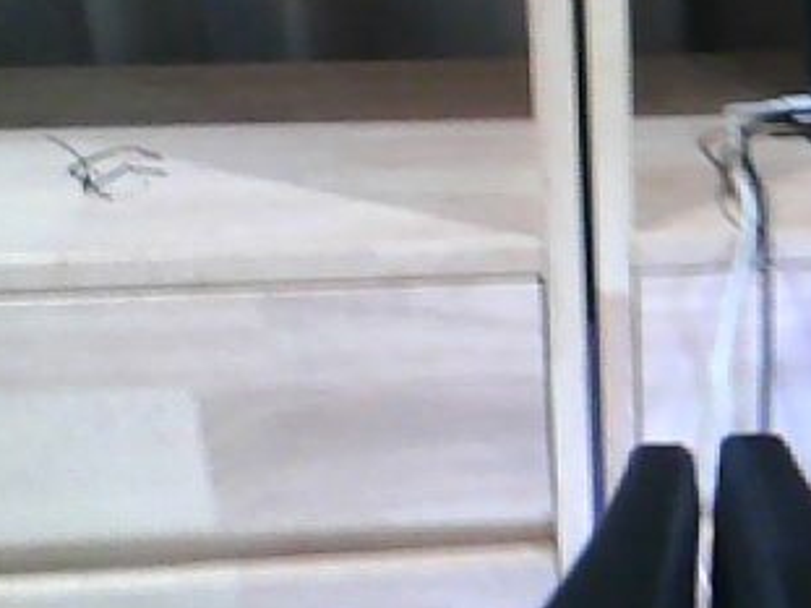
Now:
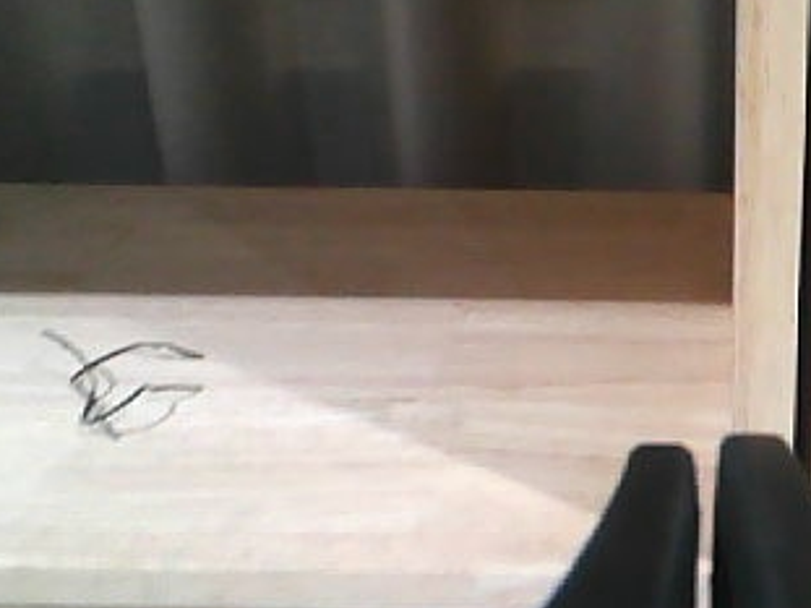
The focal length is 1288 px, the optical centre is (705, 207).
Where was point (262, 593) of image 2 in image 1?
[230, 272]
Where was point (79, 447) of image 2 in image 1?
[84, 204]
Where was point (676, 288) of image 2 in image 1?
[504, 110]
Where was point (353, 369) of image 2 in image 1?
[274, 160]
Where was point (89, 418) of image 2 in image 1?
[88, 190]
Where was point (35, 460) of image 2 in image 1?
[54, 212]
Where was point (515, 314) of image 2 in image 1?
[390, 129]
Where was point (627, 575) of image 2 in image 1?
on the gripper
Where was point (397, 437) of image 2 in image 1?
[312, 191]
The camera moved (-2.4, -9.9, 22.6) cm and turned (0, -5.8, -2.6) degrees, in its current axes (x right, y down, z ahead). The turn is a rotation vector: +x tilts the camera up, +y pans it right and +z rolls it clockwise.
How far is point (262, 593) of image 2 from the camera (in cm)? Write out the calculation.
In image 1: (230, 272)
Lens distortion: small
With the camera's turn undone = (230, 272) rotated by (0, 5.8, 2.6) degrees = (371, 252)
Disparity in y = 252 − 593 = -341 px
Pixels from centre = 252 − 207 = 45 px
Depth = (focal length × move down − pixels from centre × move ahead) / disparity = (1288 × (-9.9) − 45 × 22.6) / (-341) = (-12751.2 − 1017) / (-341) = -13768.2 / (-341) = 40.4 cm
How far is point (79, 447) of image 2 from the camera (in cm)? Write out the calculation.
In image 1: (84, 204)
Lens distortion: small
With the camera's turn undone = (84, 204) rotated by (0, 5.8, 2.6) degrees = (238, 180)
Disparity in y = 180 − 447 = -267 px
Pixels from centre = 180 − 207 = -27 px
Depth = (focal length × move down − pixels from centre × move ahead) / disparity = (1288 × (-9.9) − (-27) × 22.6) / (-267) = (-12751.2 − (-610.2)) / (-267) = -12141 / (-267) = 45.5 cm
